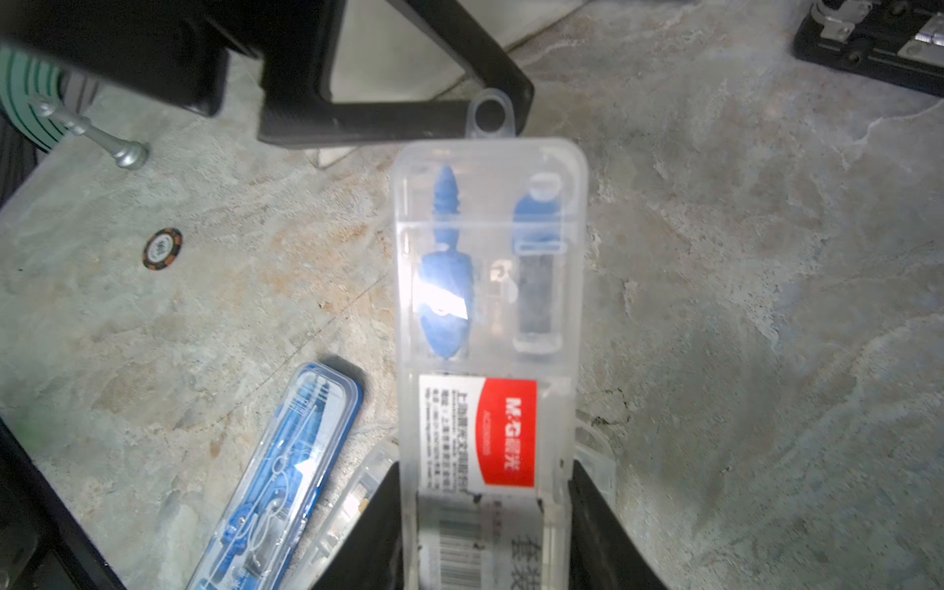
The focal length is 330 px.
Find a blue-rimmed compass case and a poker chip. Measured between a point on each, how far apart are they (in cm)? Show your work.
Blue-rimmed compass case: at (244, 562), depth ≈ 19.6 cm
Poker chip: at (162, 249), depth ≈ 30.4 cm
Offset across the image ≈ 24.0 cm
Depth offset = 30.4 − 19.6 = 10.8 cm
Distance = √(offset across the image² + depth offset²) = √(24.0² + 10.8²) = 26.3 cm
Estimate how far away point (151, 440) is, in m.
0.249
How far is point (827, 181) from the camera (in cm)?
21.8
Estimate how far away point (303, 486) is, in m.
0.205
